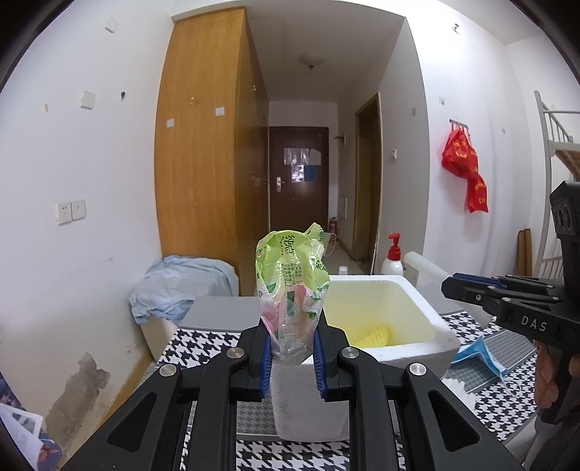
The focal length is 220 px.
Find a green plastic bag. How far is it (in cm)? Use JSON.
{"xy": [293, 278], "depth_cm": 11.0}
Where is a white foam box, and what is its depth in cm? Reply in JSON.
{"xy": [359, 303], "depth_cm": 30.9}
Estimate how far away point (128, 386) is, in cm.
84.5
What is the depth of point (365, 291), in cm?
30.4
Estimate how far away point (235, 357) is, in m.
0.077
